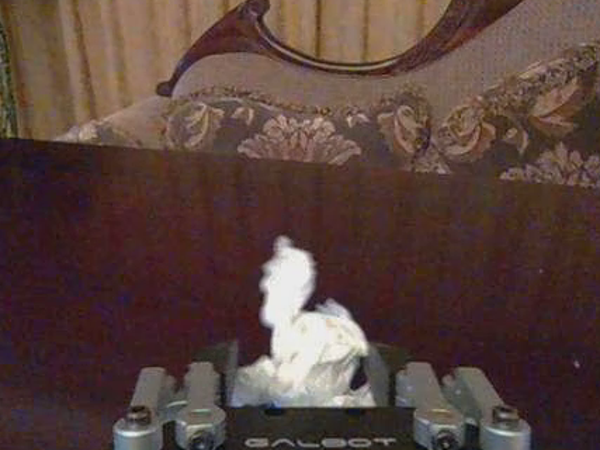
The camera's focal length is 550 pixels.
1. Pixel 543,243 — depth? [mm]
About 343 mm.
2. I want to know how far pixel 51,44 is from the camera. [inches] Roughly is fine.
About 94 in from the camera.
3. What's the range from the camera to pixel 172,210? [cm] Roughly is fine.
Maybe 38 cm.
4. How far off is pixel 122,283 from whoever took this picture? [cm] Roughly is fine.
29 cm or so.
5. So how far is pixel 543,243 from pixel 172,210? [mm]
Estimated: 242 mm.
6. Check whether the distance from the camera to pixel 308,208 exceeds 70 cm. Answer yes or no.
No
